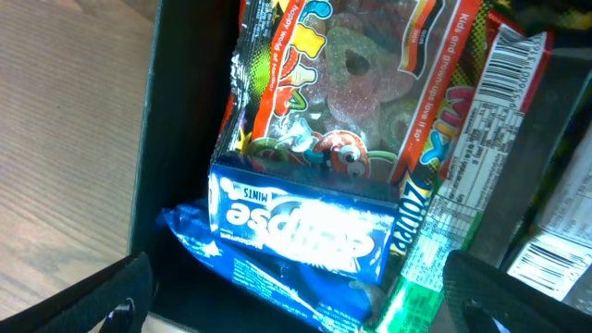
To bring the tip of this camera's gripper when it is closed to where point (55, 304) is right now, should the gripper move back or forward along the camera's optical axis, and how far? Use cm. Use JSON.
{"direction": "back", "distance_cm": 3.1}

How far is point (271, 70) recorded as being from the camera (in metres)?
0.124

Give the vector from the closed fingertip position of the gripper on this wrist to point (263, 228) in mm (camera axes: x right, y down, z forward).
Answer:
(-13, -8, 33)

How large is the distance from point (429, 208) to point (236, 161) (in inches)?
3.03

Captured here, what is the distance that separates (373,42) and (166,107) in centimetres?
8.6

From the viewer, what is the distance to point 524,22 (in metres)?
0.099

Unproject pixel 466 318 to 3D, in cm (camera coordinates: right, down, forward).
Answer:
(4.6, 4.1, 7.9)

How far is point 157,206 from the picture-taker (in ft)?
0.458

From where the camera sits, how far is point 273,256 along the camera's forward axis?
5.42 inches

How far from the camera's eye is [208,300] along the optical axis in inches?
6.16

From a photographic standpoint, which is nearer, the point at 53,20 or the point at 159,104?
the point at 159,104

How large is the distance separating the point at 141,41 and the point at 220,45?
85mm

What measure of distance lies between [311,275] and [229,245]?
0.040 meters

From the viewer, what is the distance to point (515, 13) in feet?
0.330

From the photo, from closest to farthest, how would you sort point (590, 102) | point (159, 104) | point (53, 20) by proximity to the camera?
point (590, 102), point (159, 104), point (53, 20)

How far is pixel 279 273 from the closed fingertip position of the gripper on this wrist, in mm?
45

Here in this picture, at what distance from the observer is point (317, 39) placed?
116 millimetres

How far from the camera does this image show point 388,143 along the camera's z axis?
0.118m

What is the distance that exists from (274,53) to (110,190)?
0.607 ft

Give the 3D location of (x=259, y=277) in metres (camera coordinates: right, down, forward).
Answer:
(-0.016, 0.053, 0.141)

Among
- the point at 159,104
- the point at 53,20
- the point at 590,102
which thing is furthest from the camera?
the point at 53,20

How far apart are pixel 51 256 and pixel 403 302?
30.0 centimetres

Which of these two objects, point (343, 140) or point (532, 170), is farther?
point (343, 140)

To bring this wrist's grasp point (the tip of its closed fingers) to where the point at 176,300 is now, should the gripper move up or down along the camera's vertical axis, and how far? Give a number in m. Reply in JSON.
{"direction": "down", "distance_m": 0.034}

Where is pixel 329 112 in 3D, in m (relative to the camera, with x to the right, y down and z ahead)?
(0.015, -0.021, 0.121)

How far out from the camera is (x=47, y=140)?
9.18 inches

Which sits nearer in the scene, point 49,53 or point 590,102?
point 590,102
